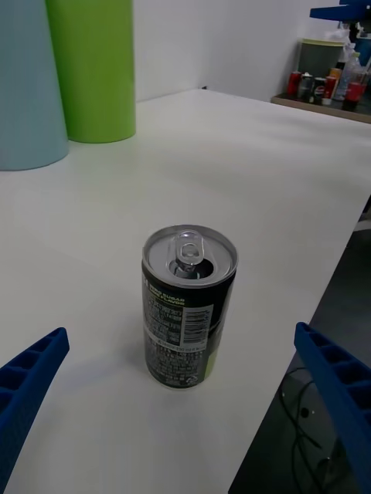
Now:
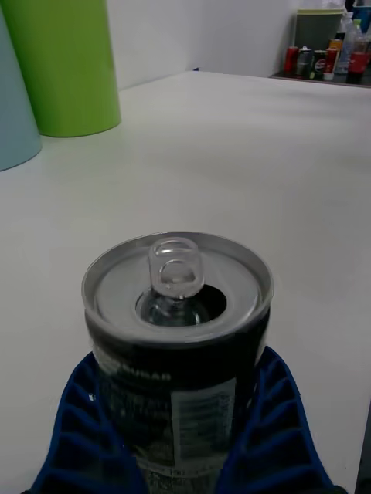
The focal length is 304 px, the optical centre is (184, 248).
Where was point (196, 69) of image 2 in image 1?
[204, 88]
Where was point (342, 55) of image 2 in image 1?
[340, 83]
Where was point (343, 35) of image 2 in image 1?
[343, 64]
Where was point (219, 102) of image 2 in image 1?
[223, 121]
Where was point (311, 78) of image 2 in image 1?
[311, 102]
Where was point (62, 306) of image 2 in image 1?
[93, 273]
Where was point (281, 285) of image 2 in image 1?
[254, 271]
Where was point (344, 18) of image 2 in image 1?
[347, 47]
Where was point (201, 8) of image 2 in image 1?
[213, 35]
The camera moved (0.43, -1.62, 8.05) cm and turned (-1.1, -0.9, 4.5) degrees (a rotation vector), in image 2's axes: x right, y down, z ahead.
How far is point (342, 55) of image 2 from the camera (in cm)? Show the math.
Match in image 1: (340, 83)
Lens distortion: small
With the camera's turn undone = (340, 83) rotated by (1.1, 0.9, -4.5) degrees = (334, 62)
Parallax in x = 334 − 342 = -8 px, too small to triangulate
Depth by eye ≈ 136.5 cm
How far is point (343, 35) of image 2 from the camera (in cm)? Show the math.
Match in image 1: (343, 64)
Lens distortion: small
With the camera's turn undone = (343, 64) rotated by (1.1, 0.9, -4.5) degrees = (336, 42)
Parallax in x = 336 − 343 = -7 px, too small to triangulate
Depth by eye ≈ 146.0 cm
